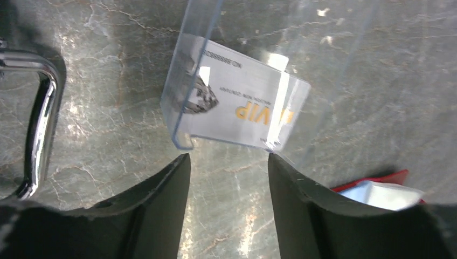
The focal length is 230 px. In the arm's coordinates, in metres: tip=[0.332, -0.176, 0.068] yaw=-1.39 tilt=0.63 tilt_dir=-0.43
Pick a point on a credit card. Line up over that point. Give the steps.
Credit card: at (242, 99)
Where the gripper would land: (204, 130)
Offset right in the picture ≈ 0.013 m
Offset up in the picture ≈ 0.035 m
Picture right, in the arm's axes = (cos(yaw), sin(yaw)) = (cos(-1.39), sin(-1.39)) = (0.180, -0.984)
Picture up, in the arm's axes = (-sin(yaw), cos(yaw)) = (0.984, 0.180)
Move = offset right × picture right + offset up × picture up = 0.013 × (0.180, -0.984) + 0.035 × (0.984, 0.180) = (0.037, -0.006) m
Target = tip + move = (0.332, -0.176) + (0.037, -0.006) = (0.369, -0.182) m
Length of the move = √(0.037² + (-0.006)²) = 0.037 m
Lined up to begin with (within 0.02 m)? 0.037 ≥ 0.02, so no
